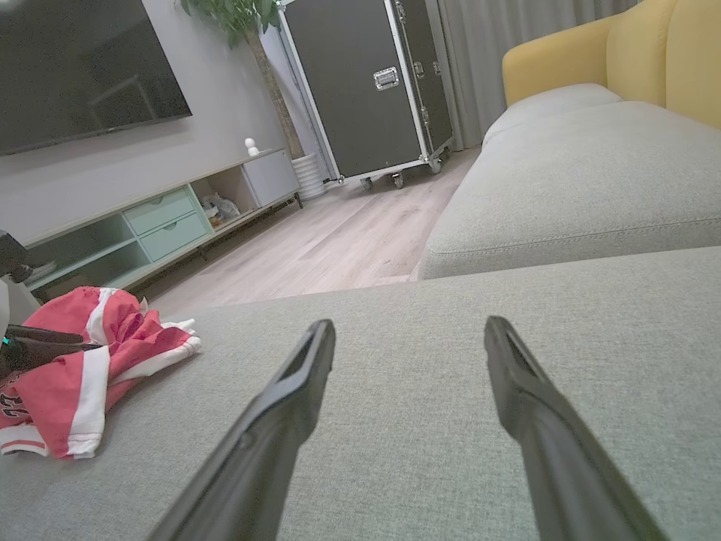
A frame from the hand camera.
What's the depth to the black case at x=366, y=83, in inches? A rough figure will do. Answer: Estimated at 98 in.
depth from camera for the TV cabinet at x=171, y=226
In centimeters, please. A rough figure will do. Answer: Approximately 222 cm.
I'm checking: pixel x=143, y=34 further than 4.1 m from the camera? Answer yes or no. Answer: No.
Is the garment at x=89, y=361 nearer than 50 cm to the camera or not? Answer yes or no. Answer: Yes.
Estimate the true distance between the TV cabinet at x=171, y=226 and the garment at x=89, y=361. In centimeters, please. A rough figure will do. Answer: About 207 cm, straight-line.
